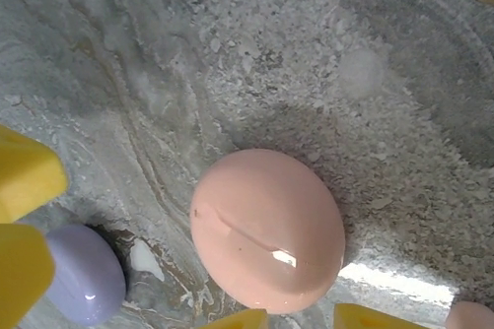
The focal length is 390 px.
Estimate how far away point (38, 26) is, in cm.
16.0
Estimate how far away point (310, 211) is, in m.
0.102
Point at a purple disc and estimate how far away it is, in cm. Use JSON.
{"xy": [88, 290], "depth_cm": 16.6}
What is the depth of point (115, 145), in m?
0.157
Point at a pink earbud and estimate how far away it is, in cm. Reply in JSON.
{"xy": [470, 322], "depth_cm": 9.4}
